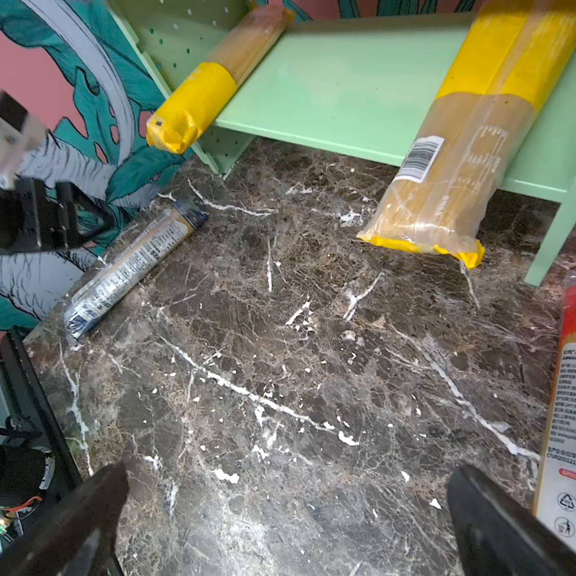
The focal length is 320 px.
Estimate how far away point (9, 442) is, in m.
0.454
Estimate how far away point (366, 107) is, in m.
0.331
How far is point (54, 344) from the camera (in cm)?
54.7
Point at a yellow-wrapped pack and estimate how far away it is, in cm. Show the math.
Pixel: (179, 123)
Opposite edges: (203, 62), (235, 91)
Apparent size = sqrt((235 - 203)**2 + (91 - 62)**2) = 43 px
Actual size ~ 5.4 cm
Distance = focal length * actual size / apparent size = 320 * 5.4 / 43 = 40.2 cm
